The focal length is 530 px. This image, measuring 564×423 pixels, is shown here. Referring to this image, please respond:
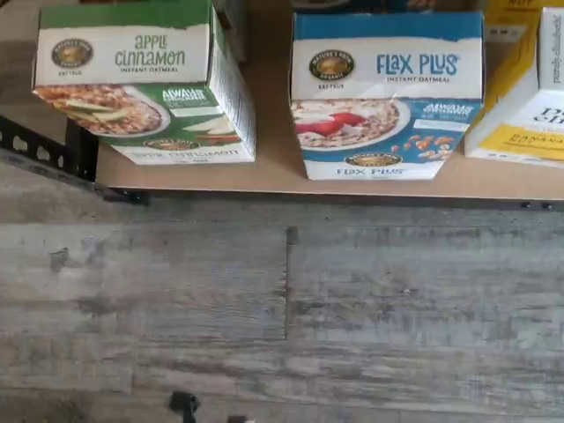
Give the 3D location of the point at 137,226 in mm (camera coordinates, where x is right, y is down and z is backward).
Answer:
(-184, 6, -646)

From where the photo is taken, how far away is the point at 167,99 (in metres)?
0.372

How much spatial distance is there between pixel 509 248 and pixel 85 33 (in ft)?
1.554

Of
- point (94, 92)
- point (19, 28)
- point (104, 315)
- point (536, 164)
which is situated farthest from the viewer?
point (19, 28)

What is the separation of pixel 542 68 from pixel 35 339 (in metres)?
0.608

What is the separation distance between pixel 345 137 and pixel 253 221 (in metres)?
0.244

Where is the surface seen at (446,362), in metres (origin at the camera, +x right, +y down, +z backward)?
(0.173, 0.156, -0.589)

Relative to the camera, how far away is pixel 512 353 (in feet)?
1.910

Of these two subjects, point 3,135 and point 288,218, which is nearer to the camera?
point 3,135

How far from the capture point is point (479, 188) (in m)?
0.532

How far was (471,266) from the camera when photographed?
0.597 m

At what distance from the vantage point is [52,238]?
0.656 meters

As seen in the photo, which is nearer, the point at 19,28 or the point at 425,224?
the point at 425,224

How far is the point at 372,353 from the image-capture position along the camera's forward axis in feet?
1.963

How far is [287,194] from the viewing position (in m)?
0.567

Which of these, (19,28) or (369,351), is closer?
(369,351)

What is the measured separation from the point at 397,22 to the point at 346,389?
40.4cm

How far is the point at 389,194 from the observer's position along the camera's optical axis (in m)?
0.542

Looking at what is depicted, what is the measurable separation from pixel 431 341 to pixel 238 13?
0.401 metres

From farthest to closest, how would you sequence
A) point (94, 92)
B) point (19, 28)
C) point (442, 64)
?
1. point (19, 28)
2. point (94, 92)
3. point (442, 64)

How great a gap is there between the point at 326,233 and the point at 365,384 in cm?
17.4

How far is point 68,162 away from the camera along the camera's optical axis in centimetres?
53.3

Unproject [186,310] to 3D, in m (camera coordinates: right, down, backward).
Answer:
(-0.122, 0.106, -0.628)
